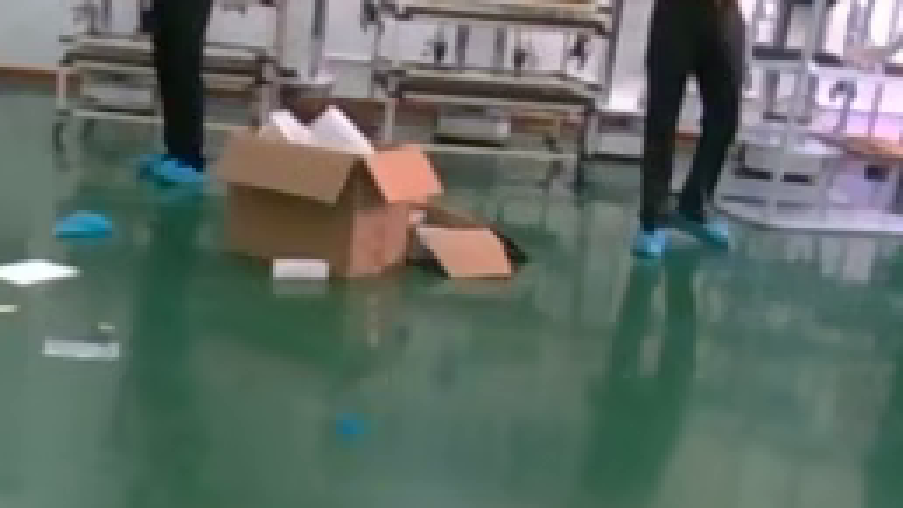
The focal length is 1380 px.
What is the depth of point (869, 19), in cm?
478.2
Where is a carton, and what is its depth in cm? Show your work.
Pixel: (299, 201)
Endpoints: (229, 199), (411, 214)
Apparent span = √((411 - 229)² + (214 - 199)²) = 183 px
Real span ≈ 57.5 cm
Depth = focal length × real span / apparent span = 1380 × 57.5 / 183 = 433.6 cm
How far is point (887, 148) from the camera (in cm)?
487.5
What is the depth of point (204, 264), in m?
4.363
